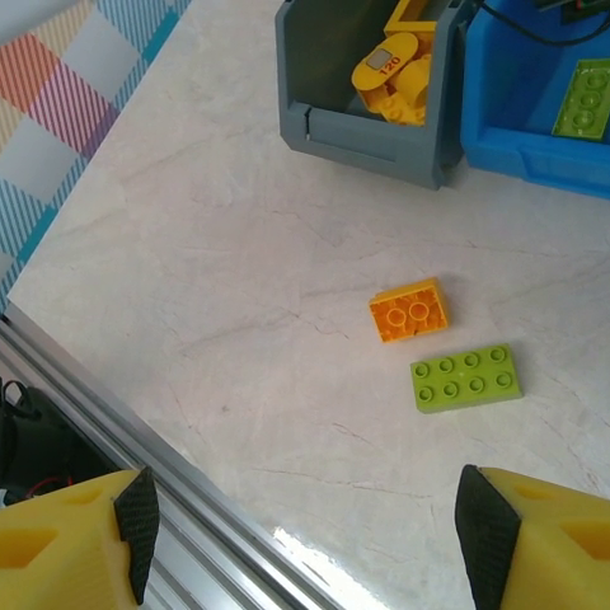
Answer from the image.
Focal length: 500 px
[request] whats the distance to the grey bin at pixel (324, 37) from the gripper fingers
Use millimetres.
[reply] Approximately 417 millimetres.
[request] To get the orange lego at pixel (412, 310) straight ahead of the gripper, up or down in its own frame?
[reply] Down.
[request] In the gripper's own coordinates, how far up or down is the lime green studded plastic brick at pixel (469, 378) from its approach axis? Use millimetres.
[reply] 105 millimetres down.
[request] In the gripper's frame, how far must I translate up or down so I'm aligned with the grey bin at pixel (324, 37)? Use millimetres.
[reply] 91 millimetres up.
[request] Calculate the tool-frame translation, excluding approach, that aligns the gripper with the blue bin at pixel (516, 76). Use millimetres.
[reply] 144 millimetres right; 64 millimetres up.
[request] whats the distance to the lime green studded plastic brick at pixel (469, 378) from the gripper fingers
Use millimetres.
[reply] Approximately 244 millimetres.
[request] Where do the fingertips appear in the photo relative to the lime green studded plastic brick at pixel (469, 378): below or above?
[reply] Below.
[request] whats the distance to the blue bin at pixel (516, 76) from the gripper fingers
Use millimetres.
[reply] Approximately 340 millimetres.
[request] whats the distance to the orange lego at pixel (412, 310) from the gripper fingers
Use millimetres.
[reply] Approximately 265 millimetres.
